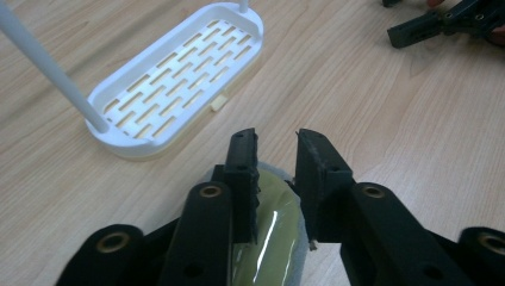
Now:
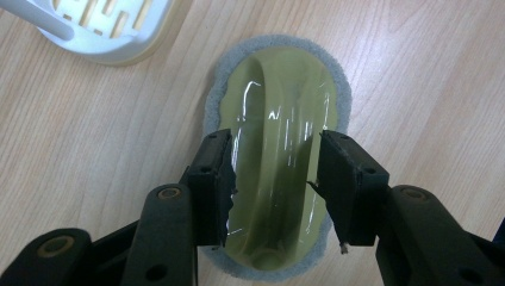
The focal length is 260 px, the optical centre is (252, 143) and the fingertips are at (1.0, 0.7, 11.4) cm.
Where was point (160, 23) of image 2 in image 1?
[173, 136]
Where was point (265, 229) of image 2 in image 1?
out of view
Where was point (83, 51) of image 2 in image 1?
[109, 142]
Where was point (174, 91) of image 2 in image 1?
[167, 188]
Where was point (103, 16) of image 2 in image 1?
[134, 124]
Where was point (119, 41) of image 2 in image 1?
[139, 141]
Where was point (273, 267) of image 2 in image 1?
out of view
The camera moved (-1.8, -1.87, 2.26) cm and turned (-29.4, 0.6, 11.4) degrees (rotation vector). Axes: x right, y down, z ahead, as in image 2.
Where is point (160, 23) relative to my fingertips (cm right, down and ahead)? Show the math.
Match in image 1: (173, 136)
Lens distortion: small
With the camera's turn undone = (173, 136) rotated by (29.4, -0.6, -11.4) degrees = (144, 8)
Disparity in x = 144 − 160 = -16 px
Pixels from centre = 144 − 252 = -108 px
Depth = (focal length × move right − pixels from centre × move ahead) / disparity = (260 × (-1.8) − (-108) × 2.26) / (-16) = (-468 − (-244.08)) / (-16) = -223.92 / (-16) = 14.0 cm
Right of the camera = (x − centre x) × depth / focal length = (160 − 252) × 14.0 / 260 = -5.0 cm
Down from the camera = (y − centre y) × depth / focal length = (23 − 143) × 14.0 / 260 = -6.5 cm
From the fingertips = (right, down, depth) − fingertips = (-5.0, -6.5, 14.0) − (1.0, 0.7, 11.4) = (-6.0, -7.2, 2.6) cm
Is that point where the fingertips would close? no
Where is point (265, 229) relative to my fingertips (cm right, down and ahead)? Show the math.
Match in image 1: out of view, so can't triangulate
Depth by eye ≈ 12.0 cm
Right of the camera = (x − centre x) × depth / focal length = (265 − 252) × 12.0 / 260 = 0.6 cm
Down from the camera = (y − centre y) × depth / focal length = (229 − 143) × 12.0 / 260 = 4.0 cm
From the fingertips = (right, down, depth) − fingertips = (0.6, 4.0, 12.0) − (1.0, 0.7, 11.4) = (-0.4, 3.3, 0.6) cm
Is that point where the fingertips would close? no
